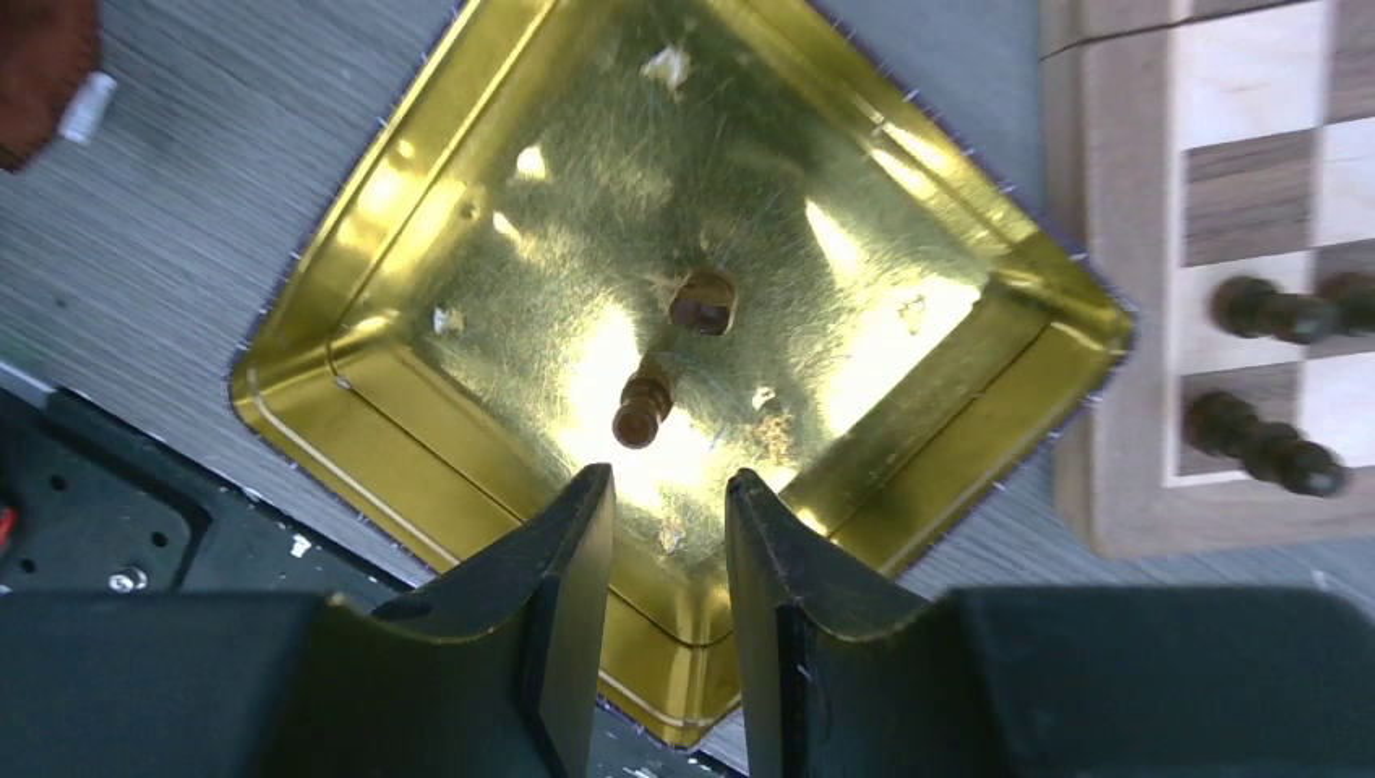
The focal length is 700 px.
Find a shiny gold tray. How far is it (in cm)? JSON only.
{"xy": [407, 422], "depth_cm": 23.3}
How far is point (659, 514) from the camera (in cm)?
23.5
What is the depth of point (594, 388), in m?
0.225
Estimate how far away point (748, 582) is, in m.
0.097
